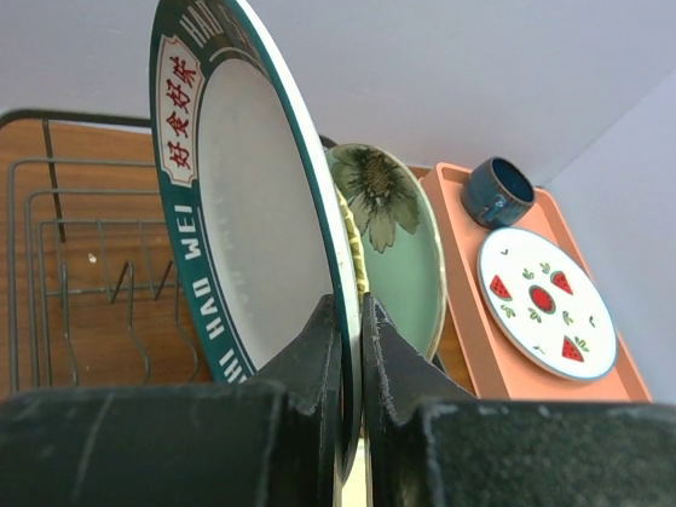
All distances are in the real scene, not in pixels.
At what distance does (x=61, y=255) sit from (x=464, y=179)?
47.5 cm

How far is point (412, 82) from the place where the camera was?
523 mm

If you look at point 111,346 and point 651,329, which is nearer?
point 111,346

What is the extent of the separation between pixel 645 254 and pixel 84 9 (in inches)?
28.27

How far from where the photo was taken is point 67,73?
16.16 inches

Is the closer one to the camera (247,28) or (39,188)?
(247,28)

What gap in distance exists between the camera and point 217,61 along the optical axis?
18.7 cm

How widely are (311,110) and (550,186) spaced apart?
47.7 cm

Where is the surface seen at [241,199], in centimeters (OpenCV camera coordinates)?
(-4.4, -2.5, 22.1)

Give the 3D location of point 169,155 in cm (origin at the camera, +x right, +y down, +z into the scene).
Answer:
(-8.7, -5.1, 24.9)

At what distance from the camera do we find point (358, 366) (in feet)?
0.356

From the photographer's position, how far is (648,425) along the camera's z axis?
0.032m

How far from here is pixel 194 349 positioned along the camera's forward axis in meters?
0.377

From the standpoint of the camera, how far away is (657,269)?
0.639 meters

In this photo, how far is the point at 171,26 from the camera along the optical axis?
19.1 centimetres

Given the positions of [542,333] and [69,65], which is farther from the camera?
[542,333]

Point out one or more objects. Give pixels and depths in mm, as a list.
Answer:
- flower plate (391, 229): 321 mm
- dark-rimmed plate (253, 205): 211 mm

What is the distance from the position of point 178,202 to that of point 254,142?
90mm
